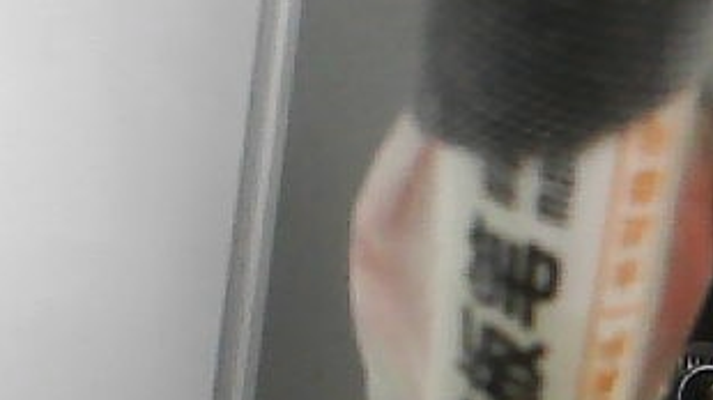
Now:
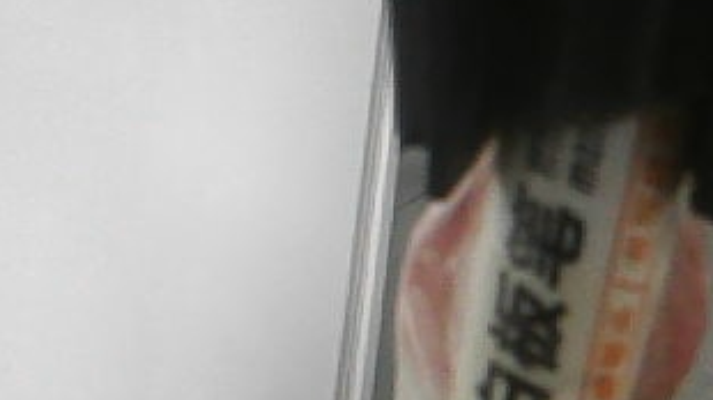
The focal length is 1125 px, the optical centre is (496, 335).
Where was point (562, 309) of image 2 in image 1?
moved
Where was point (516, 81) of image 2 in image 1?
moved
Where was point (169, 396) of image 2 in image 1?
[66, 7]
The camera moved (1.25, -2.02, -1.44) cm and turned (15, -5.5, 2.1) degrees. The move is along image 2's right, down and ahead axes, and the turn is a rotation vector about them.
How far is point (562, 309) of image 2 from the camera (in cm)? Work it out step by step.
In image 1: it moved, so can't triangulate
Depth by eye: about 9.0 cm
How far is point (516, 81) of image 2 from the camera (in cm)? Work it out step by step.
In image 1: it moved, so can't triangulate
Depth by eye: about 8.3 cm
